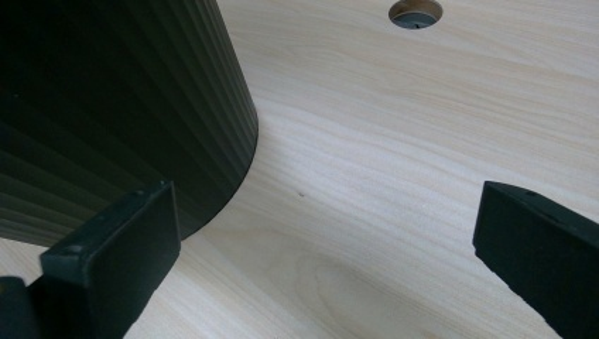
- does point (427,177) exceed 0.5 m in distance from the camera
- No.
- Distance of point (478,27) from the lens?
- 0.272 m.
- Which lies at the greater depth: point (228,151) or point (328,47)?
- Point (328,47).
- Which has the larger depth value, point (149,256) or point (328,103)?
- Point (328,103).
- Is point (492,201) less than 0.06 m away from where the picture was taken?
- No.
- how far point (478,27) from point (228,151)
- 0.247 m.
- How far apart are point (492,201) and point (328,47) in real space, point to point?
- 0.247 m.
